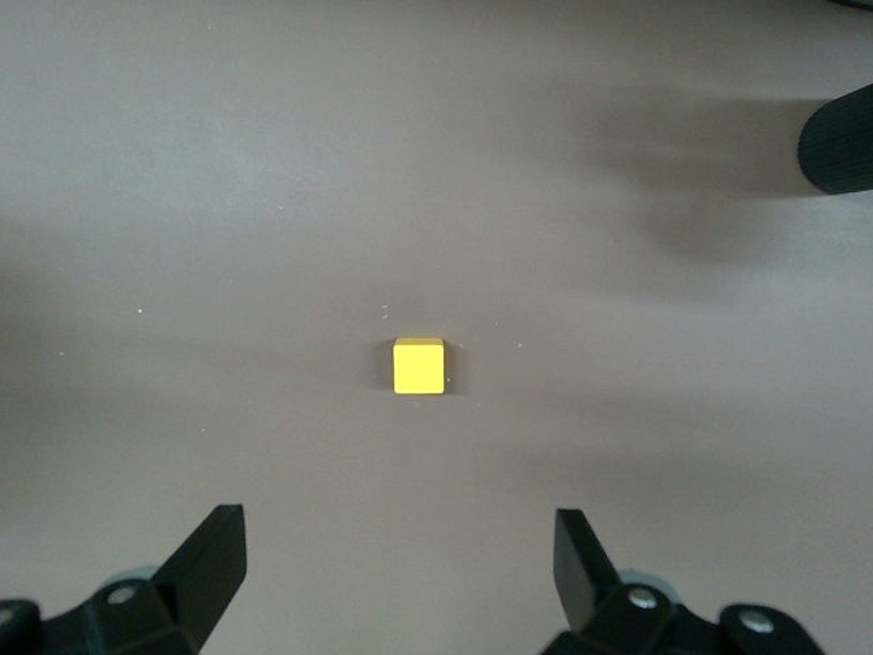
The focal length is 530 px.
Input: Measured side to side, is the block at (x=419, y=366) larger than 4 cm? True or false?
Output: true
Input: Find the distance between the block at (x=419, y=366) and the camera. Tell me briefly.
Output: The block at (x=419, y=366) lies at roughly 52.4 cm from the camera.
